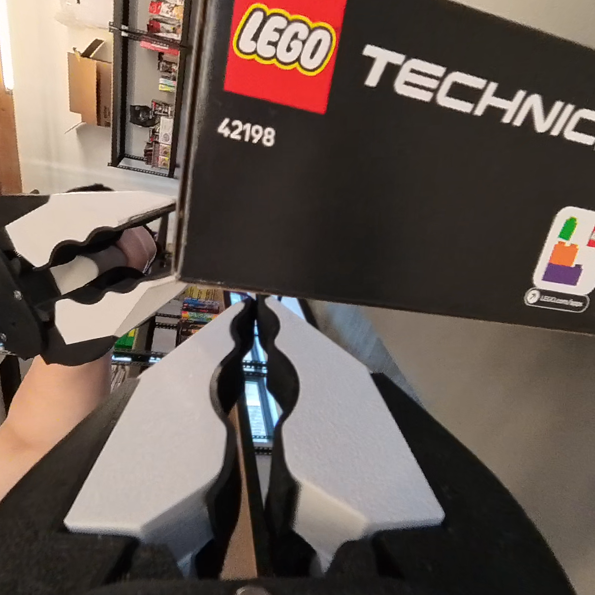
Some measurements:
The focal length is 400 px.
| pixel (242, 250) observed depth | 4.9 in |
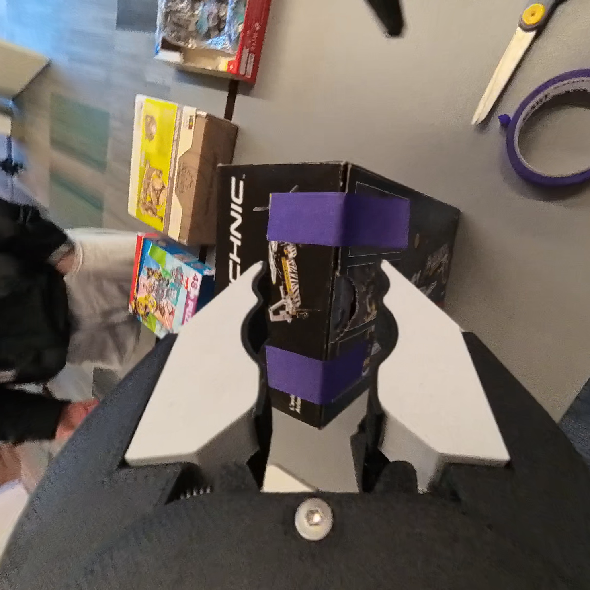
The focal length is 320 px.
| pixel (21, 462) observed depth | 188.6 in |
